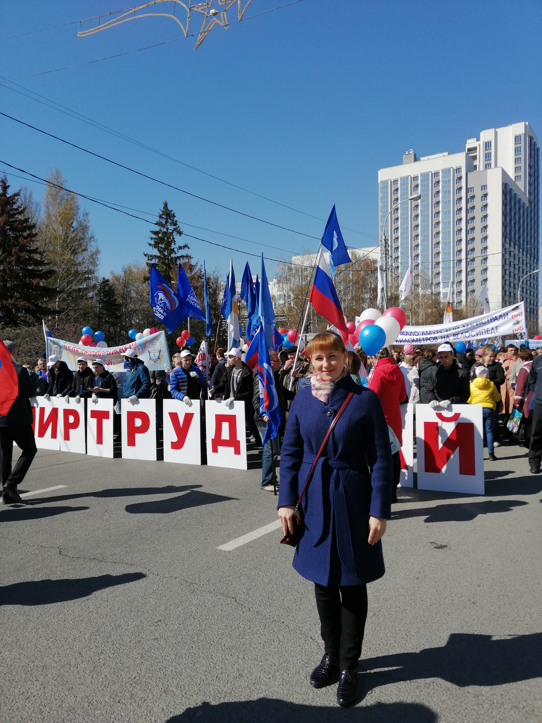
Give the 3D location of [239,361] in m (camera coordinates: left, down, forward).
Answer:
(0.53, 0.01, 9.02)

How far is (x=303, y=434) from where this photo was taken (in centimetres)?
299

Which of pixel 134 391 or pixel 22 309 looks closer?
pixel 134 391

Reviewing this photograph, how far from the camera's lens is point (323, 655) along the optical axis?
309 centimetres

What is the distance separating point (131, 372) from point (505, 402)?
7.62 m

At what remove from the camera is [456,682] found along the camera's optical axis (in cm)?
295

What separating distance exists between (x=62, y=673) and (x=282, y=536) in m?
2.46

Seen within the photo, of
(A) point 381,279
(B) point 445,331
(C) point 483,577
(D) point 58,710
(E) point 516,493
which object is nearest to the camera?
(D) point 58,710

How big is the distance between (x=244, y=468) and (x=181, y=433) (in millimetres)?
1312

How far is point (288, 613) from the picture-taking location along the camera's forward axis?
379 cm

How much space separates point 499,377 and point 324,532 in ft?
29.5

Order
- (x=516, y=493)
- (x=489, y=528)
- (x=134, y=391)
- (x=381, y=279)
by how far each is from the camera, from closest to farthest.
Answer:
(x=489, y=528)
(x=516, y=493)
(x=134, y=391)
(x=381, y=279)

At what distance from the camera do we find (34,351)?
94.9ft

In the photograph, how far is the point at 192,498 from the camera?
6996mm

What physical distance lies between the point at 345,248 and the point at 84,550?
560cm

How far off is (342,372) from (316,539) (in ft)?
2.98

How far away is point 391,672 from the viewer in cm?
306

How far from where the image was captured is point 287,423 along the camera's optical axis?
315 cm

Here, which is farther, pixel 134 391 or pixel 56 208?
pixel 56 208

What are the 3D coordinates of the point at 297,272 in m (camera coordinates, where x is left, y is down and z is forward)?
(-2.43, -8.02, 49.06)

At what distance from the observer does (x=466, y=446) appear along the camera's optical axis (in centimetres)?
693

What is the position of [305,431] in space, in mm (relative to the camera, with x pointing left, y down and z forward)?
(-191, 385, 2973)
